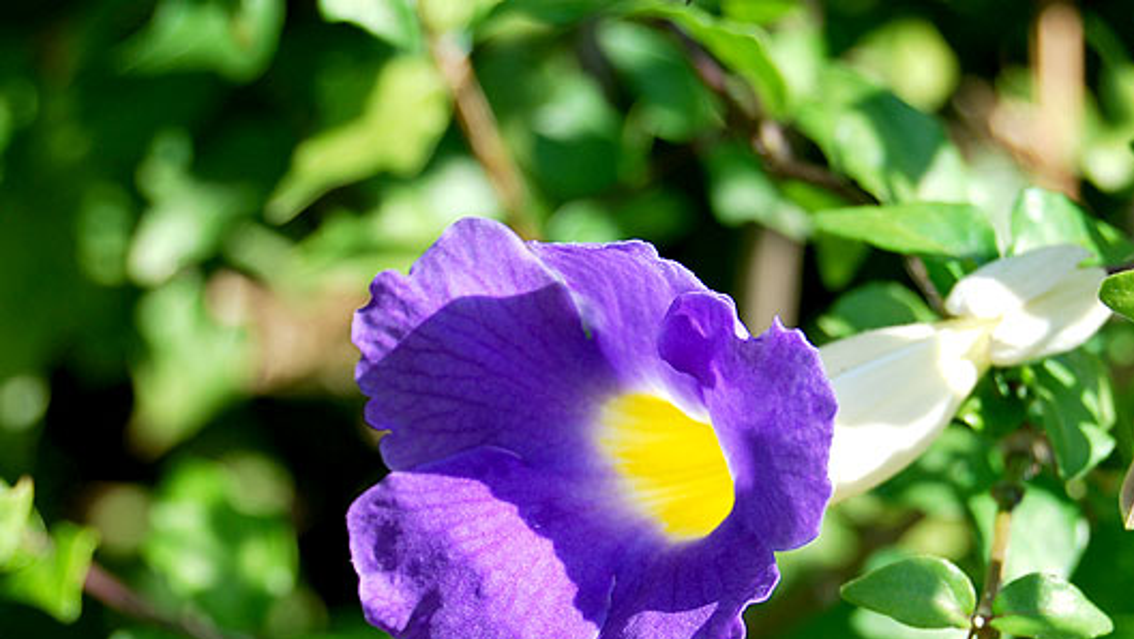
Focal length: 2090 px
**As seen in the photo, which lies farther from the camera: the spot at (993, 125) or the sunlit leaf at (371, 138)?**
the spot at (993, 125)

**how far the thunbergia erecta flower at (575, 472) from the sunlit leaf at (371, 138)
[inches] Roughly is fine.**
about 3 in

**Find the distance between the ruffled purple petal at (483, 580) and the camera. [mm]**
about 202 mm

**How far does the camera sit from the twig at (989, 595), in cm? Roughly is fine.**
about 20 cm

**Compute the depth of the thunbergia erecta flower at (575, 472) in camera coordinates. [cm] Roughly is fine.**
about 21 cm

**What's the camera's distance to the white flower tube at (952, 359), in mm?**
about 207 mm

